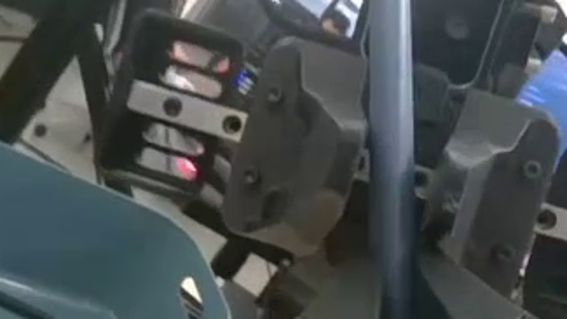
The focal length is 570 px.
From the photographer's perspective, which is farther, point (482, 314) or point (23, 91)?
point (23, 91)

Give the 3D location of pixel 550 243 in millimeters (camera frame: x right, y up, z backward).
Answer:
(85, -27, -171)

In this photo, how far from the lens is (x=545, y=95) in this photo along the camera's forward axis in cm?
101.1

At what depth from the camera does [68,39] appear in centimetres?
55.6

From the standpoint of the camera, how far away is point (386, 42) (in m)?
0.109

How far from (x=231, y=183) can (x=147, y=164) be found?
46 mm

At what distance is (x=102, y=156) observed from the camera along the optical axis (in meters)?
0.187

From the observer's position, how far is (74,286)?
0.572 metres

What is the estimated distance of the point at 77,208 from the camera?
0.547 meters

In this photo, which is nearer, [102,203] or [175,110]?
[175,110]

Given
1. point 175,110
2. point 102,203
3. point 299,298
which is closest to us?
point 175,110

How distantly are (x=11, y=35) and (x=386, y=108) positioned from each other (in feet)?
14.286

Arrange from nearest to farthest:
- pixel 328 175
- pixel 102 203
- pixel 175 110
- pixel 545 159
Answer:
pixel 328 175 < pixel 545 159 < pixel 175 110 < pixel 102 203

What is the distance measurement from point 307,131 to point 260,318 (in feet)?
1.795

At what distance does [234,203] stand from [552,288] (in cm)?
10.4

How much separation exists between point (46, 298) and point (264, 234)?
1.550 ft

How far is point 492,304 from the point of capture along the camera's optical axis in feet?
0.245

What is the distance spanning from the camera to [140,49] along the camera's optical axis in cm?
18.9

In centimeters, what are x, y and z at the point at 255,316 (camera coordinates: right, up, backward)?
(-3.2, -19.1, -69.1)

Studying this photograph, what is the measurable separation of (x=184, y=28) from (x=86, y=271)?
0.438 meters

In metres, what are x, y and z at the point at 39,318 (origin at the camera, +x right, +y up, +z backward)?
(-0.216, -0.142, -0.525)

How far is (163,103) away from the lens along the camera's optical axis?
18.5cm

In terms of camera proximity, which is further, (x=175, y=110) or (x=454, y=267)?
(x=175, y=110)
